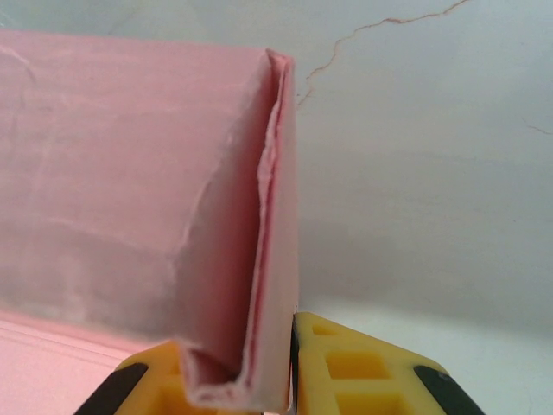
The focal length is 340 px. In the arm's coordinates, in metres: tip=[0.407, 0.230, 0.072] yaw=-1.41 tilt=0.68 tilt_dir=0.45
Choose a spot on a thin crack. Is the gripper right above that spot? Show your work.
Thin crack: at (388, 21)
Spot straight below the gripper: (307, 308)
Error right in the picture ≈ 0.040 m
Error up in the picture ≈ 0.132 m
Picture right, in the arm's axes = (cos(yaw), sin(yaw)) = (cos(-1.41), sin(-1.41)) = (0.160, -0.987)
Picture up, in the arm's axes = (-sin(yaw), cos(yaw)) = (0.987, 0.160)
Move = error right × picture right + error up × picture up = 0.040 × (0.160, -0.987) + 0.132 × (0.987, 0.160) = (0.137, -0.018) m
Goal = tip + move = (0.407, 0.230) + (0.137, -0.018) = (0.544, 0.212) m
Distance to move = √(0.137² + (-0.018)²) = 0.138 m
Lined up (within 0.02 m)? 0.138 ≥ 0.02, so no
